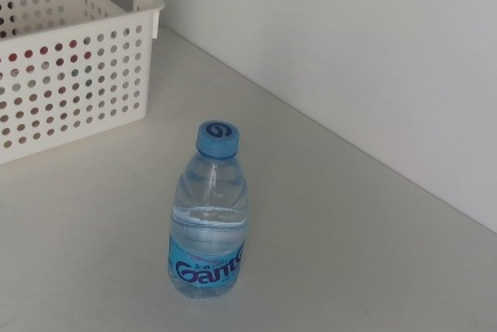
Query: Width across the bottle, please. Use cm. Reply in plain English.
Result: Looks like 6.0 cm.
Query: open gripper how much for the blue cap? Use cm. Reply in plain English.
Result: My estimate is 3.1 cm.
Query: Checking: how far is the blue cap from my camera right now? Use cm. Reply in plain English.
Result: The depth is 44.1 cm.
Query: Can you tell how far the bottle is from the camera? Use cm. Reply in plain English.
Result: It's 45.9 cm away.
